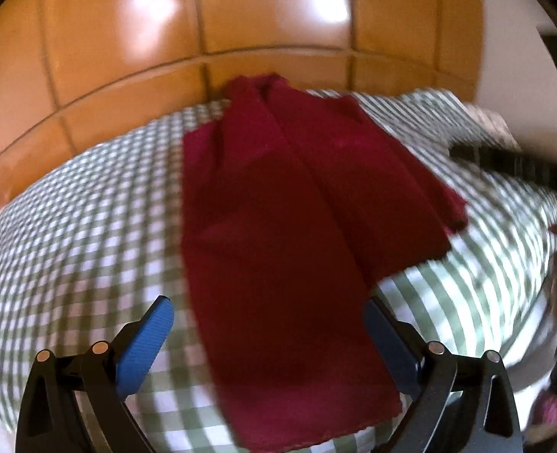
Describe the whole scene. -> A dark red garment is spread out on a bed with a green-and-white checked cover. Behind the bed is a glossy brown wooden panel. Dark gripper fingers reach in from the bottom edge, and blurry dark shapes show at the right.
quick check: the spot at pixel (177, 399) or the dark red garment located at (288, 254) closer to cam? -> spot at pixel (177, 399)
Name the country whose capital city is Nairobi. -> Kenya
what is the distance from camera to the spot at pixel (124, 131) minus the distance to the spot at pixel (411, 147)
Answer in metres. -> 0.124
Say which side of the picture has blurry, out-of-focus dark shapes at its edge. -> The right side
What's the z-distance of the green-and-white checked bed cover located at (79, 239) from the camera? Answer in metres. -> 0.199
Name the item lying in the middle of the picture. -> A dark red garment
